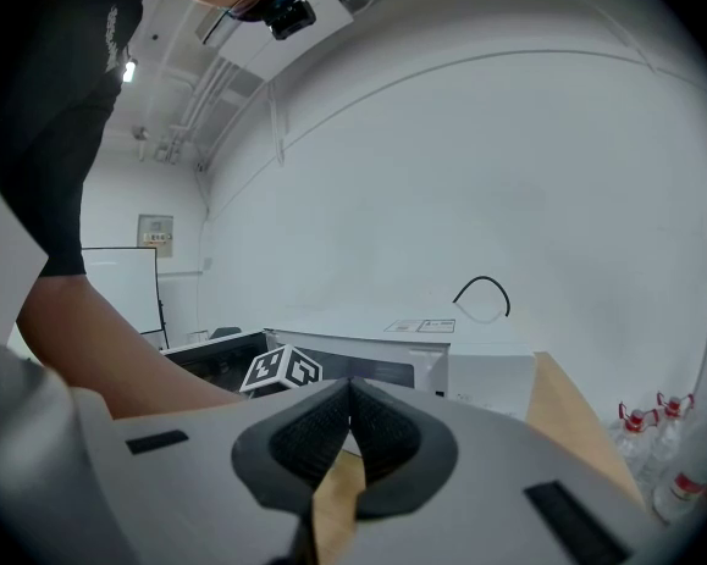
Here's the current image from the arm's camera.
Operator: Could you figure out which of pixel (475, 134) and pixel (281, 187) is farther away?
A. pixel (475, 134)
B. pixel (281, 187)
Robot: B.
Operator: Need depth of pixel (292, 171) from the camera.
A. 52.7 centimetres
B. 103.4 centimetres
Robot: B.
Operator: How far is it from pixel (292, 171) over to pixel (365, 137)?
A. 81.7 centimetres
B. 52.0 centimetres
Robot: B.
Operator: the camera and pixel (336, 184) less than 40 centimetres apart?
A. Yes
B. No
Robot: B.
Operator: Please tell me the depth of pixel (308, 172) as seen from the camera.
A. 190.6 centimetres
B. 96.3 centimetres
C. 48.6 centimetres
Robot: B.
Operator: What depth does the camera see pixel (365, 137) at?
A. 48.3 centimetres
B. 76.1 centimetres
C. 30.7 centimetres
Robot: B.
